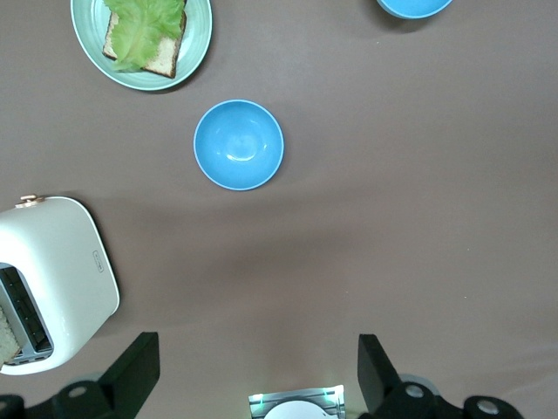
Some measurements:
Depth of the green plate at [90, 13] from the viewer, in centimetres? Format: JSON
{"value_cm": 49.1}
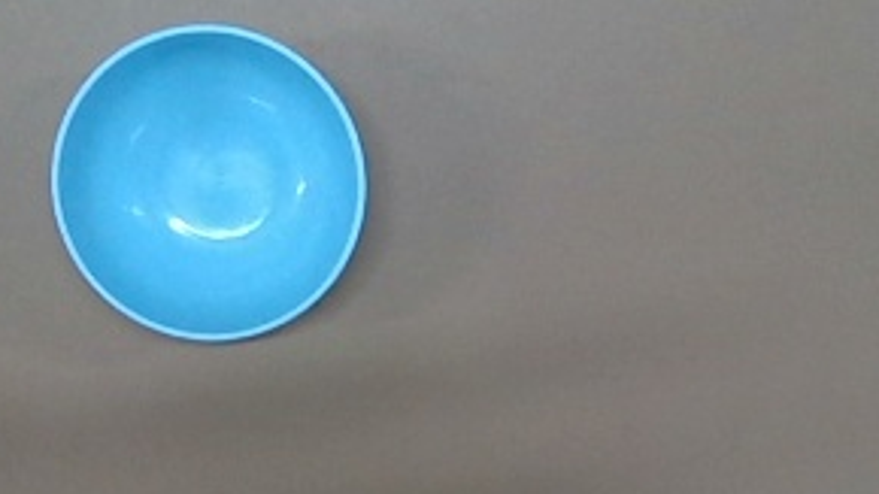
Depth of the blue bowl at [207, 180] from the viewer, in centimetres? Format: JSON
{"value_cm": 54.9}
